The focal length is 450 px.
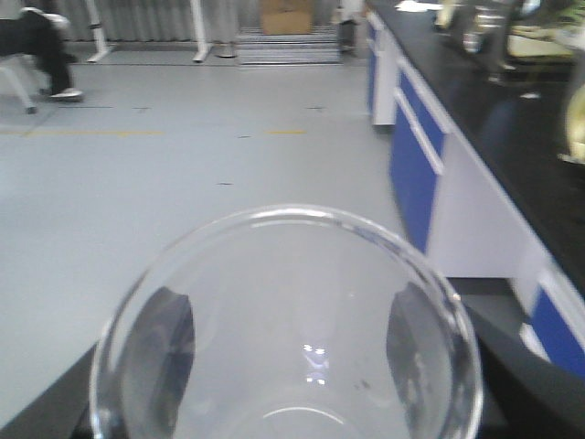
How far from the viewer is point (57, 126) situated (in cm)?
311.0

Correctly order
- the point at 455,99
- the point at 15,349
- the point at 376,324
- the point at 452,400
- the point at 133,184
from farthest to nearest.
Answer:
1. the point at 133,184
2. the point at 15,349
3. the point at 455,99
4. the point at 376,324
5. the point at 452,400

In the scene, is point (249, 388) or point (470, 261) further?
point (470, 261)

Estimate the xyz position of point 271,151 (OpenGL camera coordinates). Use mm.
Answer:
(-123, 325, -2764)

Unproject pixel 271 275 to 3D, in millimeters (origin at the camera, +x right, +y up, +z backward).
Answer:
(-5, -17, -109)

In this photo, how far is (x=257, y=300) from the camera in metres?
0.110

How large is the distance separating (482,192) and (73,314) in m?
1.479

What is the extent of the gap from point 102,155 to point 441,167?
2077 mm

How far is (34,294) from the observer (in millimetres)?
1741

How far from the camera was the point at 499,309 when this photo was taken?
5.408ft

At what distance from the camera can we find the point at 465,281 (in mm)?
1775

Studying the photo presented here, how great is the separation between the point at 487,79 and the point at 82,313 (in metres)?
1.621

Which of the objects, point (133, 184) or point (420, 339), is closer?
point (420, 339)

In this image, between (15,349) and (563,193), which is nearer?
(563,193)

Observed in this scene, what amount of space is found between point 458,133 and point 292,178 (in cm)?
130.2

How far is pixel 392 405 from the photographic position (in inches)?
3.98

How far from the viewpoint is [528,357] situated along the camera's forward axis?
87 millimetres

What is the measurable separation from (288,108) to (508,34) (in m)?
2.080

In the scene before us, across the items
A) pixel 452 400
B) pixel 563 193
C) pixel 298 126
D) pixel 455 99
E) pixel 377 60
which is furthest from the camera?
pixel 298 126

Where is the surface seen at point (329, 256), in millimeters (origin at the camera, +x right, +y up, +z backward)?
(9, -12, -107)

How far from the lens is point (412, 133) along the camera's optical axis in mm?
1804

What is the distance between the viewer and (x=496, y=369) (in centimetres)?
8.1

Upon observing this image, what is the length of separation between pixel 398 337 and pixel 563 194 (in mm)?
936
